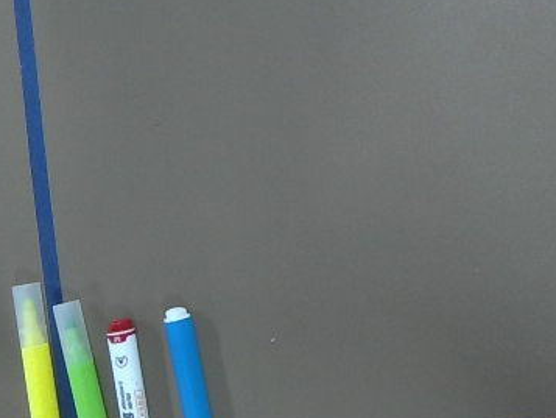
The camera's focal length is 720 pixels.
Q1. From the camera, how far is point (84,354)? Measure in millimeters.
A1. 421 mm

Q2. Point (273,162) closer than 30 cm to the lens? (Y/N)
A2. N

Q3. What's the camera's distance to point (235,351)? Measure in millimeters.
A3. 408 mm

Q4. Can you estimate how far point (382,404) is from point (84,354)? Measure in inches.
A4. 6.7 in

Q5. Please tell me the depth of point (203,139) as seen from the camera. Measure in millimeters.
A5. 409 mm

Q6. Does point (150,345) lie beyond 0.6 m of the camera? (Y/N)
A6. N

